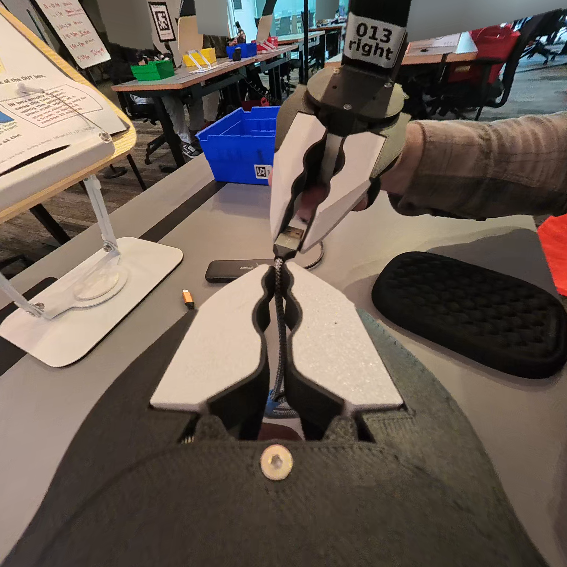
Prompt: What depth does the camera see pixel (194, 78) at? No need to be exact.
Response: Roughly 197 cm.

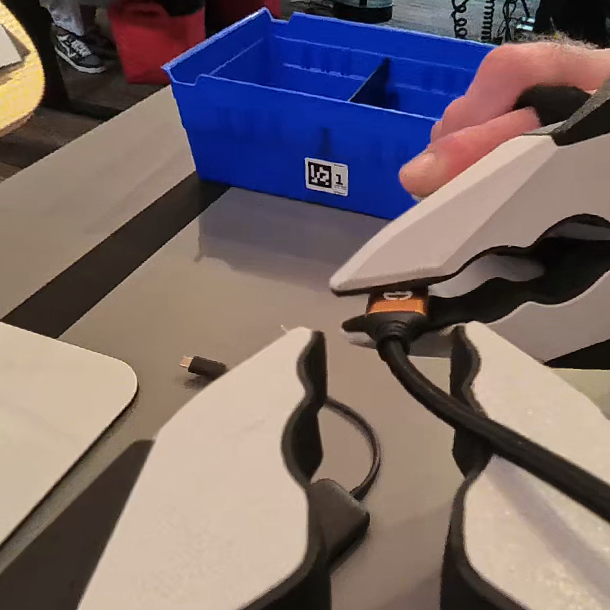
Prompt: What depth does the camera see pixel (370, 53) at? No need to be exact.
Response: Roughly 66 cm.

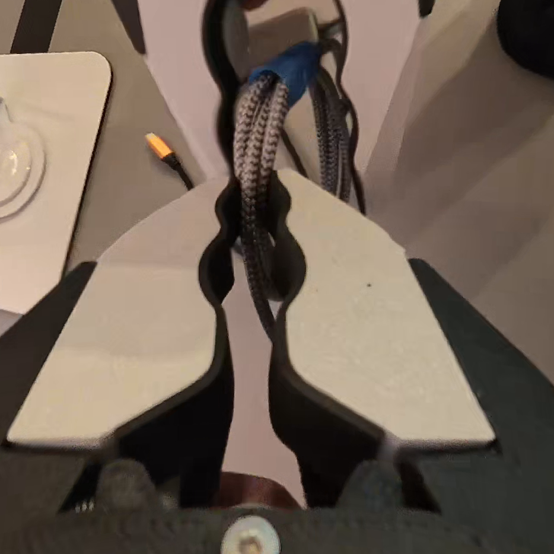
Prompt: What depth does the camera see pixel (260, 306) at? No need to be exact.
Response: Roughly 14 cm.

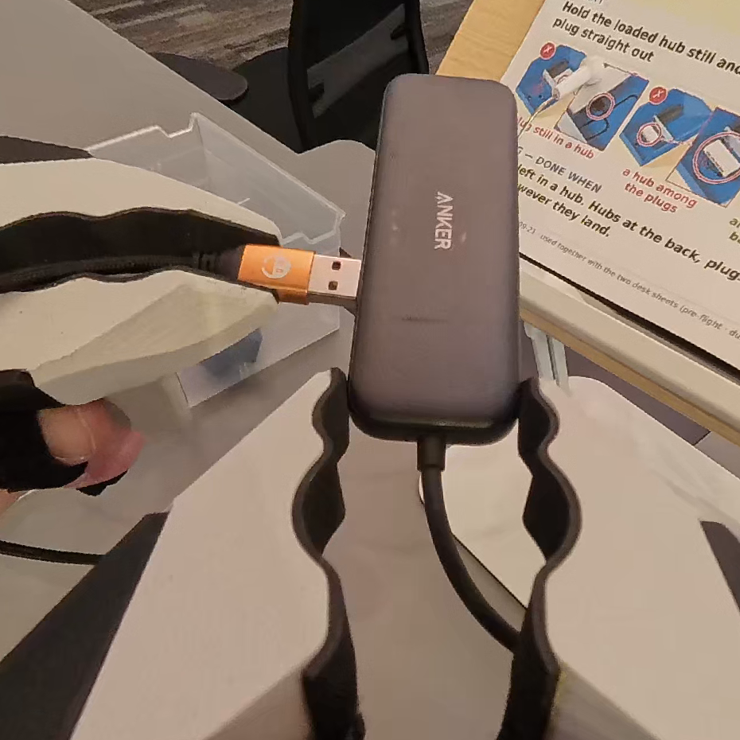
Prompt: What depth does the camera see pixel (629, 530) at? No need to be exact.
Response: Roughly 8 cm.

